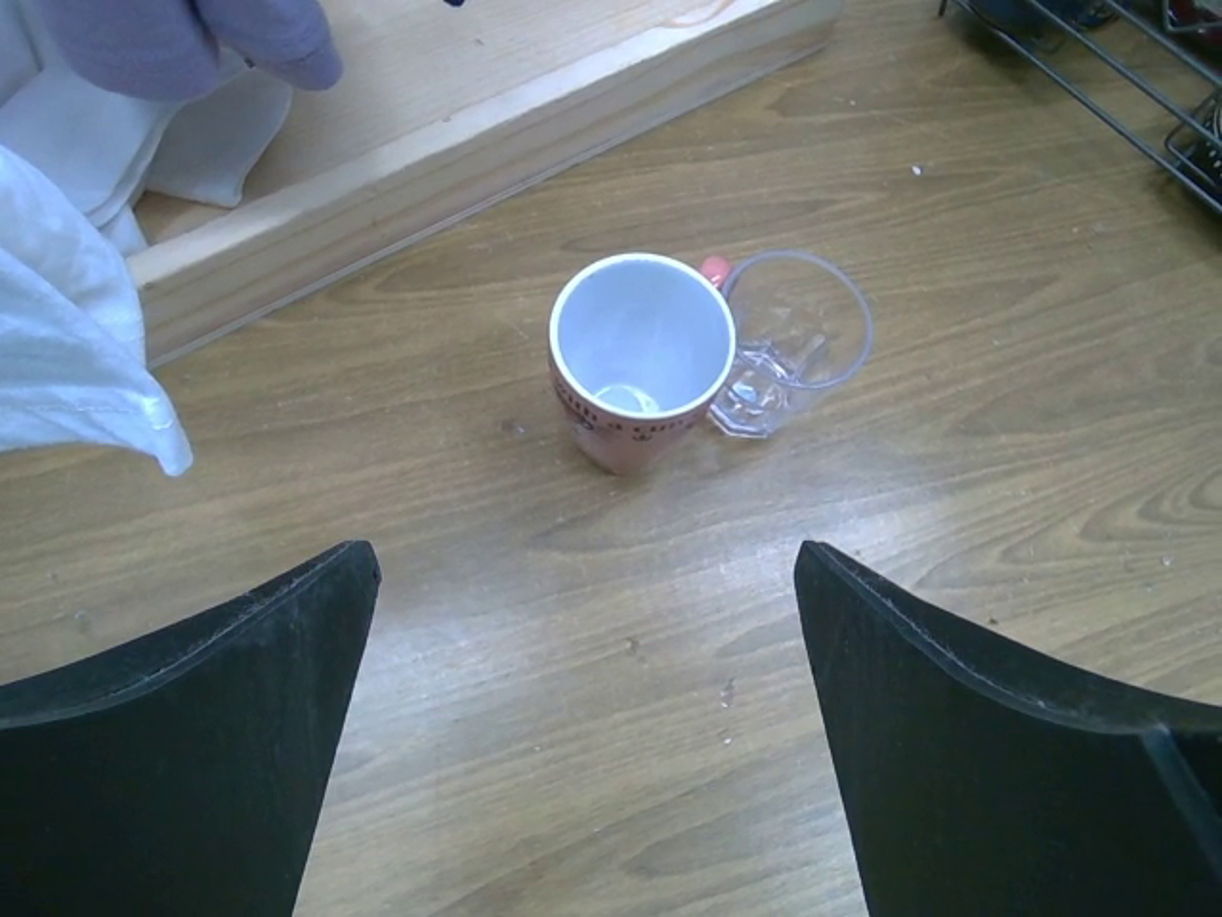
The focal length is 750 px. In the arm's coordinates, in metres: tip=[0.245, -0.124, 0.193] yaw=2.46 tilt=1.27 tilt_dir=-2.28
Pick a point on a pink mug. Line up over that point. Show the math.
Pink mug: at (642, 342)
Where the gripper would land: (558, 673)
Error right in the image: about 0.030 m
Error up in the image: about 0.133 m
Image right, in the arm's axes = (cos(yaw), sin(yaw)) = (cos(2.46), sin(2.46)) = (-0.777, 0.630)
Image up, in the arm's axes = (-sin(yaw), cos(yaw)) = (-0.630, -0.777)
Move = error right * image right + error up * image up = 0.030 * (-0.777, 0.630) + 0.133 * (-0.630, -0.777) = (-0.107, -0.084) m
New position = tip + move = (0.245, -0.124) + (-0.107, -0.084) = (0.138, -0.208) m
Distance to move = sqrt((-0.107)^2 + (-0.084)^2) = 0.136 m
Lined up before moving (within 0.02 m)? 0.136 >= 0.02, so no
